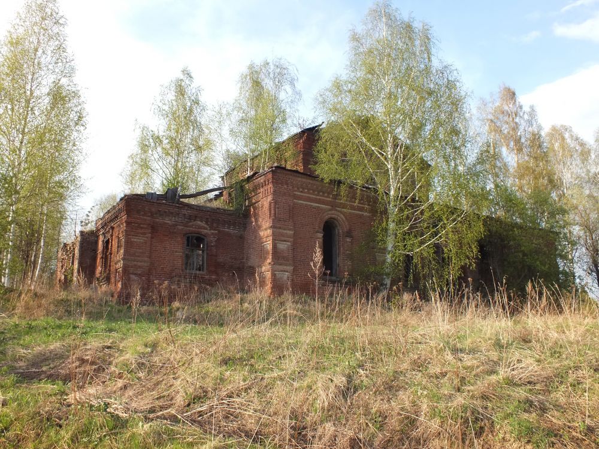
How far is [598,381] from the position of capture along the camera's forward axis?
5867mm

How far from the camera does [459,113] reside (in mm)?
15812

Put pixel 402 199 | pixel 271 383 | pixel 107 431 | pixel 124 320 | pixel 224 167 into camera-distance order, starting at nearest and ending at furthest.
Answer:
pixel 107 431, pixel 271 383, pixel 124 320, pixel 402 199, pixel 224 167

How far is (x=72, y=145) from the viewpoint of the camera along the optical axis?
1580cm

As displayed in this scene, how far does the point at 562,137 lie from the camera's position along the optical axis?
28016 mm

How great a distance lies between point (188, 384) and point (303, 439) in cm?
176

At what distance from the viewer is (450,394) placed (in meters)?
5.65

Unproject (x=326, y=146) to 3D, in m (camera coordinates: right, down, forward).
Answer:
(1.00, -2.85, 17.00)

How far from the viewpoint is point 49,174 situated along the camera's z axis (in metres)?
14.8

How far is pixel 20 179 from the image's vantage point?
1360 cm

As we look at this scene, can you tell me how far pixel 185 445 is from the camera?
15.7 feet

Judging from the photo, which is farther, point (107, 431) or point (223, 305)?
point (223, 305)

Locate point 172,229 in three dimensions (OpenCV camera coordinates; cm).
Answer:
(-449, 18, 1639)

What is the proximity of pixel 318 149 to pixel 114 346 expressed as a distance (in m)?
11.6

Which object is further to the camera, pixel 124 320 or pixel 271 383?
pixel 124 320

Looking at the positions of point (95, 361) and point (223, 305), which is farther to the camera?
point (223, 305)

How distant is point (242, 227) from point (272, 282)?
124 inches

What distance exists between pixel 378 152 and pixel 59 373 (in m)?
12.9

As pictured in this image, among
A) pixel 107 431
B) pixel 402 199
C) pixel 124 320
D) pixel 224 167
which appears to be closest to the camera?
pixel 107 431

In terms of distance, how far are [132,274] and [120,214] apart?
238cm

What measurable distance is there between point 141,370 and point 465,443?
4.36 m

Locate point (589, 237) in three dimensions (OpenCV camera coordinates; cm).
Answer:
(1625, 75, 2589)

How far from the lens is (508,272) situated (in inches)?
793
